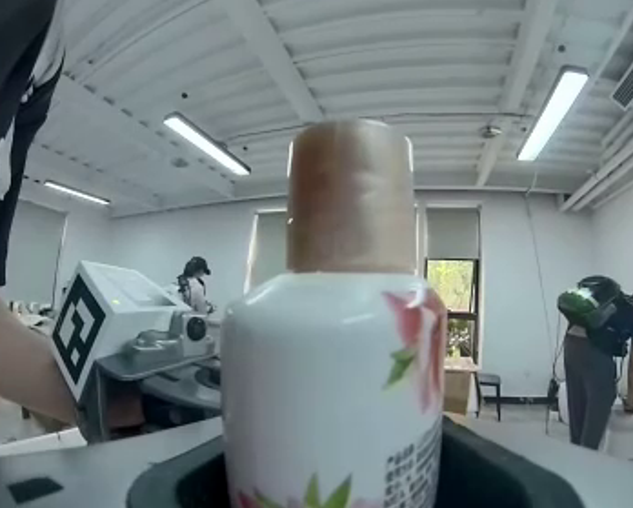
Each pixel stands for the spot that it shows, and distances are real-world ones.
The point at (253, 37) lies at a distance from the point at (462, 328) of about 12 feet.
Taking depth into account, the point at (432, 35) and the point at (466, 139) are 4 feet apart.
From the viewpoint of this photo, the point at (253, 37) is 5 feet away.
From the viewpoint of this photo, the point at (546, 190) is 9 feet away.
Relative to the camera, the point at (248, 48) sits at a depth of 6 feet.
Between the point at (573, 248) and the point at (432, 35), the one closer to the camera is the point at (432, 35).
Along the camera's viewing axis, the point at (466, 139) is 8 feet out.
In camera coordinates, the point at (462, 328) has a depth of 10 feet.
